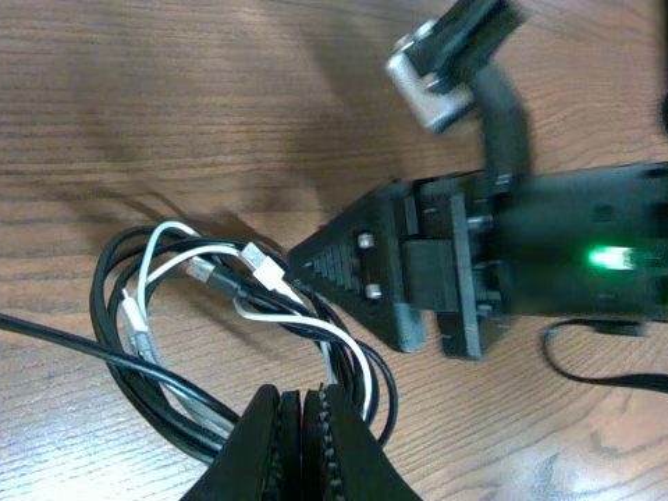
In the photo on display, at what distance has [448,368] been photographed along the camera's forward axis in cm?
34.8

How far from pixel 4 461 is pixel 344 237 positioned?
0.191 metres

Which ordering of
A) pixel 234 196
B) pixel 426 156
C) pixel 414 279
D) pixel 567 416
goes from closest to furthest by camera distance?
pixel 414 279 < pixel 234 196 < pixel 426 156 < pixel 567 416

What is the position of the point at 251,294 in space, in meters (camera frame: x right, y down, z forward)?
(-0.044, 0.023, 0.234)

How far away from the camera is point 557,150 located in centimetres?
46.1

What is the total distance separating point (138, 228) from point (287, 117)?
0.128m

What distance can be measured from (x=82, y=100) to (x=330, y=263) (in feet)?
0.555

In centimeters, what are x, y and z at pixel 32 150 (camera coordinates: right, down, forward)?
(-15.8, -5.2, 22.5)

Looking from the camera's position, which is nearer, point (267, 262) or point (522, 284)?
point (522, 284)

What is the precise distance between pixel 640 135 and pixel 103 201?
1.911 feet

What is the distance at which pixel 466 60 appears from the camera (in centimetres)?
17.6

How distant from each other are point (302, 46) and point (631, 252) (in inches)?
10.14

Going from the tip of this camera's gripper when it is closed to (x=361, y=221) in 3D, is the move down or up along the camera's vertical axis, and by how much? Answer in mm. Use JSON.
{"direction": "up", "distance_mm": 45}

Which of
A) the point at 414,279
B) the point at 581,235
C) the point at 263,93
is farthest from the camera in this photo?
the point at 263,93

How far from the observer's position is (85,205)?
235 mm

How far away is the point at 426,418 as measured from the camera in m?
0.331

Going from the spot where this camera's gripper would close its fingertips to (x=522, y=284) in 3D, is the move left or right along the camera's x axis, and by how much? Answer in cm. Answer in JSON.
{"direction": "right", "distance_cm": 7.5}

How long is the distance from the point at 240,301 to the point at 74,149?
0.401 feet

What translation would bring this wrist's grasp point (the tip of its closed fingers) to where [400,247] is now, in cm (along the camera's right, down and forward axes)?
(3.2, -3.5, 8.0)

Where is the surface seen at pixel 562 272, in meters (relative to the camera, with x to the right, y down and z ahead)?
(0.077, 0.007, 0.157)

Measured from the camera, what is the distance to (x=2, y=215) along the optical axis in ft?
0.702

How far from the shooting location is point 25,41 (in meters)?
0.230

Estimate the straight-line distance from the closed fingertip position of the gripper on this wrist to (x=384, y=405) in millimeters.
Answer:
236

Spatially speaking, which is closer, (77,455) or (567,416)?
(77,455)

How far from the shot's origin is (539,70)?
46.6 cm

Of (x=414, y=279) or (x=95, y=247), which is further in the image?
(x=95, y=247)

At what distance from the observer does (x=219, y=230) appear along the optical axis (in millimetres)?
272
